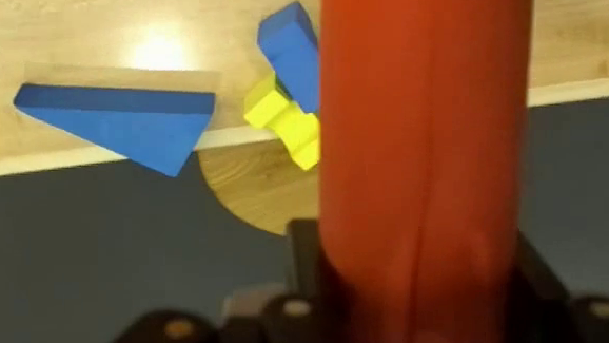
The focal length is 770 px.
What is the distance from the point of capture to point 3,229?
6.494ft

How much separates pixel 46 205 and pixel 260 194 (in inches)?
40.66

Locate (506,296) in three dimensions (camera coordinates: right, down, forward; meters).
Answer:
(0.038, 0.024, 0.149)

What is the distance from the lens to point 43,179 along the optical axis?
1884 millimetres

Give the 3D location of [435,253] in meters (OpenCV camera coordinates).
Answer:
(0.023, 0.014, 0.135)

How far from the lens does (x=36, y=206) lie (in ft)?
6.348

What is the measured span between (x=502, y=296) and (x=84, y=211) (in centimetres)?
189.6

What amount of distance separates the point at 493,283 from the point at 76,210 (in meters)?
1.901

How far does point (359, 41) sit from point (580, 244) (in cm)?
203.1

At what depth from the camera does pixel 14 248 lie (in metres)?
2.021

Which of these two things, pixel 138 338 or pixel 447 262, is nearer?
pixel 138 338

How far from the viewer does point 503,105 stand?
0.134 m

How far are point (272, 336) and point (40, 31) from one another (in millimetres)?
556

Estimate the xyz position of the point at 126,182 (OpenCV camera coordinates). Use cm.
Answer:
(-43.7, 2.6, 188.2)

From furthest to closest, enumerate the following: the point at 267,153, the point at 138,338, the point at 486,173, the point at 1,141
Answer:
the point at 267,153, the point at 1,141, the point at 486,173, the point at 138,338

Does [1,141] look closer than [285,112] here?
No

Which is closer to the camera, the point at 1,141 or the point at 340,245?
the point at 340,245

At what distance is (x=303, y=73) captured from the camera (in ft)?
1.941

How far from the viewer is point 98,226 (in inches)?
77.74

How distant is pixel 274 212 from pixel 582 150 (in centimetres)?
101.3

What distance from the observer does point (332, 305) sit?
0.138 meters

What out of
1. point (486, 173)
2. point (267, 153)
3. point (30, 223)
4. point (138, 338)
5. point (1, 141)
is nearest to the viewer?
point (138, 338)

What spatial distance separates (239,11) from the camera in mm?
607
